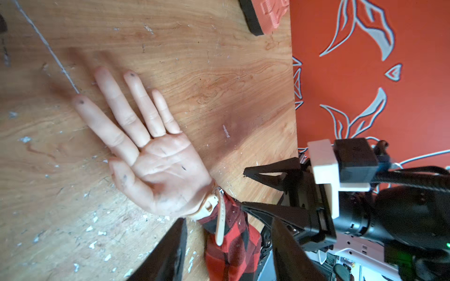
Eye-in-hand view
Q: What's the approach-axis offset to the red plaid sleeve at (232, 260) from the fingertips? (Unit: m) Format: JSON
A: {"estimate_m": 0.073}
